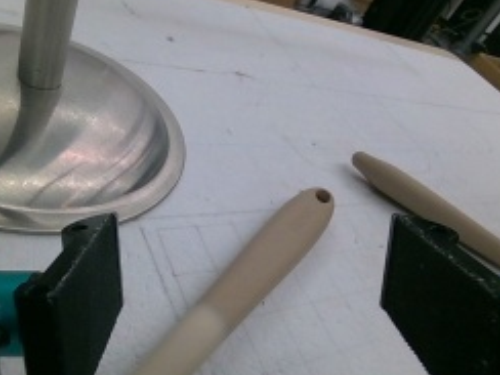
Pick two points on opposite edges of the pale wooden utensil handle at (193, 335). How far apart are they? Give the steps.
Physical size ≈ 1.4 cm
Edges: (179, 322), (211, 351)
Size in the image = sqrt((211 - 179)^2 + (351 - 322)^2) = 43 px
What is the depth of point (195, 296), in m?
0.17
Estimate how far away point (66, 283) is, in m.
0.07
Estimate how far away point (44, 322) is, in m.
0.07
